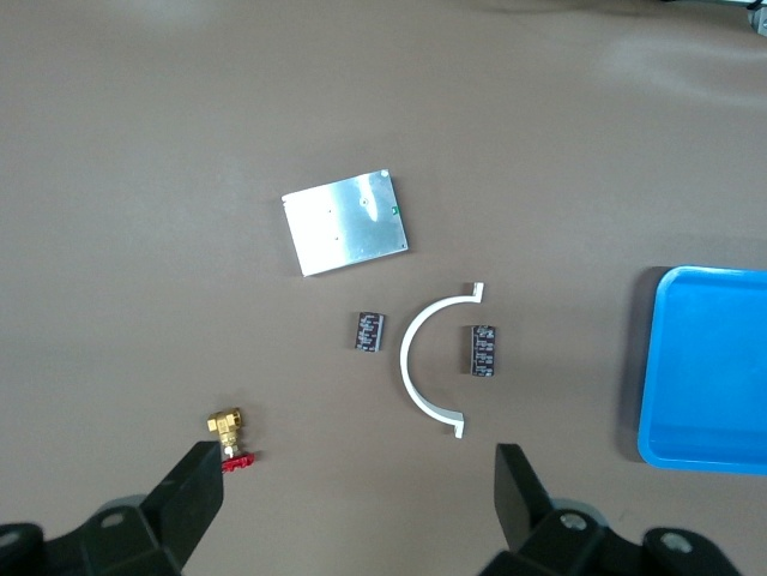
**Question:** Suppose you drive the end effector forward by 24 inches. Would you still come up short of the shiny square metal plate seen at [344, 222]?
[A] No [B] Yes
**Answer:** A

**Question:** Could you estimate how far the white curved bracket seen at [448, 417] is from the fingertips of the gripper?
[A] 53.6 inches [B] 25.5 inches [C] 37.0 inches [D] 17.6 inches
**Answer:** D

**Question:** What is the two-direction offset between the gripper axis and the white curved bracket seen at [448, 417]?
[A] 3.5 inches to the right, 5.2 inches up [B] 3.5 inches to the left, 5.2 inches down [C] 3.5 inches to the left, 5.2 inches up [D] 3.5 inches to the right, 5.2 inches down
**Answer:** D

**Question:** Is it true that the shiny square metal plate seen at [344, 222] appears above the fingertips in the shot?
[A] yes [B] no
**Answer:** A

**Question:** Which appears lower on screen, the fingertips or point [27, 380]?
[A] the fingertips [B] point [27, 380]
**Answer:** A

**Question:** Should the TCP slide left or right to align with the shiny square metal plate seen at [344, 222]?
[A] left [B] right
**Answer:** A

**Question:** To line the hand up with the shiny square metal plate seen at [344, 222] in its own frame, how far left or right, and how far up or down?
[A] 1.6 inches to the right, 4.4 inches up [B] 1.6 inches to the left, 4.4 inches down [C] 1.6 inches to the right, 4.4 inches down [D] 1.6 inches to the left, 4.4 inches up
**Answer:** D

